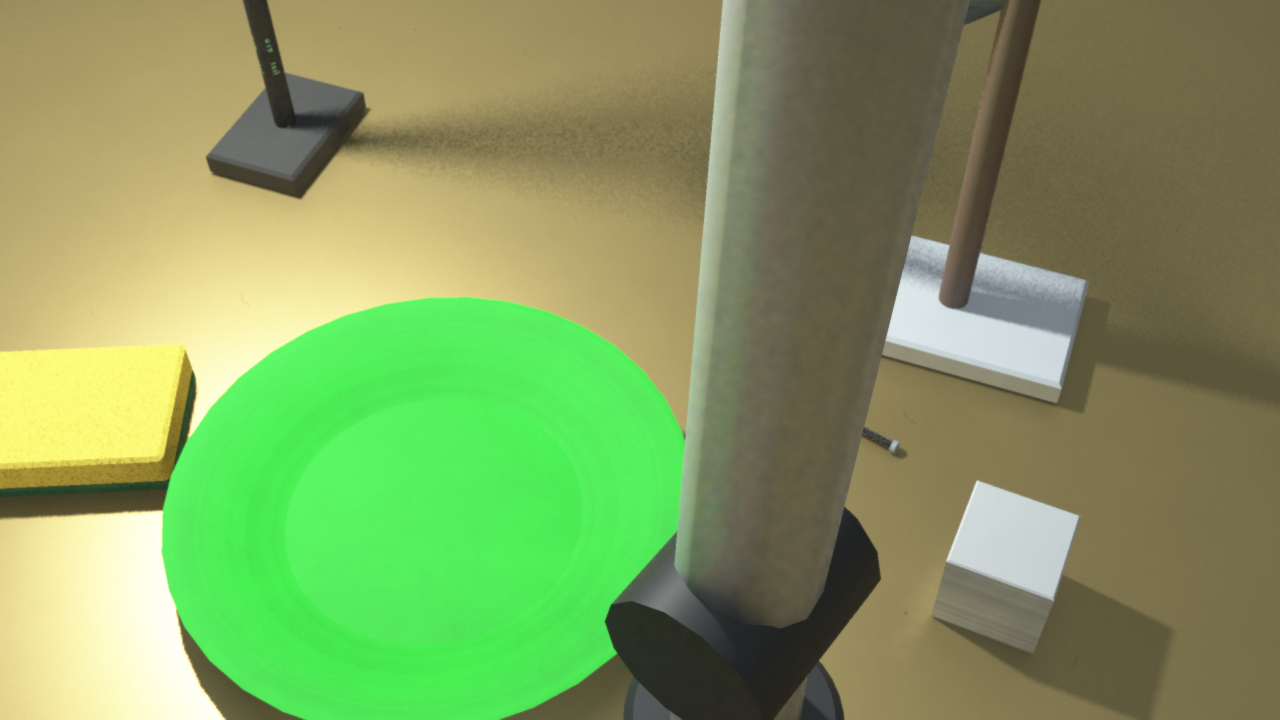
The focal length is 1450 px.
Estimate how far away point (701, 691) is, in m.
0.490
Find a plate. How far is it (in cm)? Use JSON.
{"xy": [421, 512], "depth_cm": 67.6}
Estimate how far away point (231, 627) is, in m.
0.622
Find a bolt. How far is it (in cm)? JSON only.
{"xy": [882, 440], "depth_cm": 70.1}
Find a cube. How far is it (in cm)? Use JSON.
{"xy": [1005, 566], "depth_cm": 60.5}
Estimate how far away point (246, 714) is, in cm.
61.5
